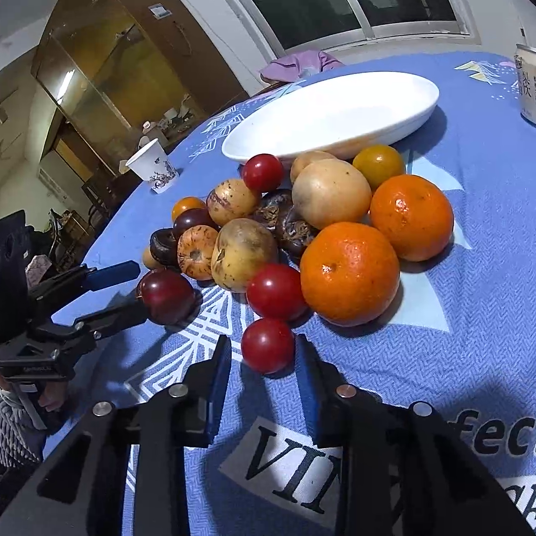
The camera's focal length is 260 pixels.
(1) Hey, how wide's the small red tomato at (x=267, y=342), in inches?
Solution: 1.0
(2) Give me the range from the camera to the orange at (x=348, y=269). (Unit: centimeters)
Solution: 9.7
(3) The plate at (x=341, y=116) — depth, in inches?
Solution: 10.0
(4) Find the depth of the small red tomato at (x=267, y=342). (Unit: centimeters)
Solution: 11.3
